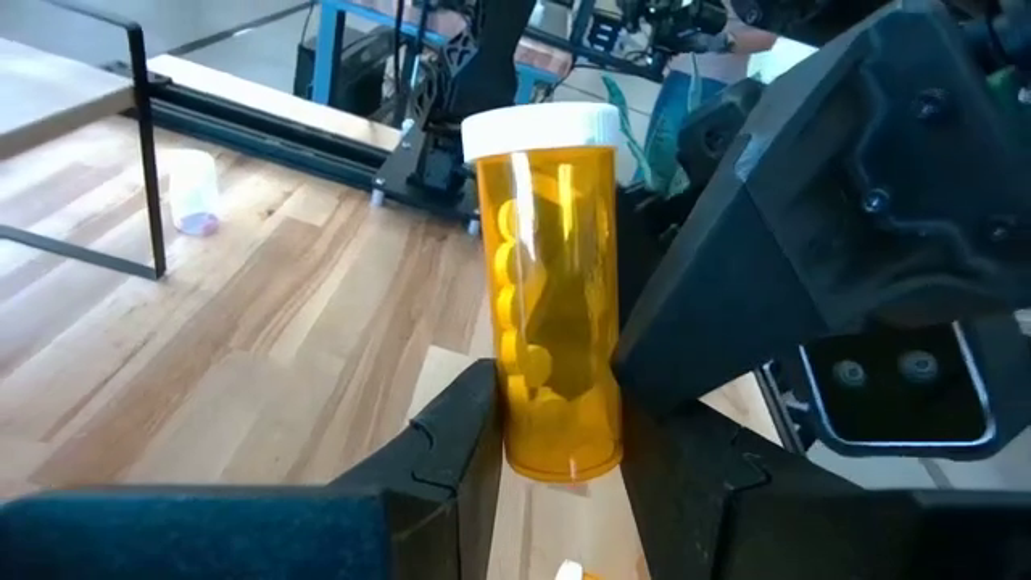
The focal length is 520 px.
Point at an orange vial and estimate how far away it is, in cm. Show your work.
Position in the image: (548, 290)
Endpoints: (540, 105), (544, 480)
Size in pixels = √((544 - 540)² + (480 - 105)²) = 375 px
Real size ≈ 6.4 cm
Distance = focal length × real size / size in pixels = 520 × 6.4 / 375 = 8.9 cm
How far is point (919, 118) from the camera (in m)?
0.083
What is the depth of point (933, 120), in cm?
8.2
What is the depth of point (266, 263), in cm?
44.2
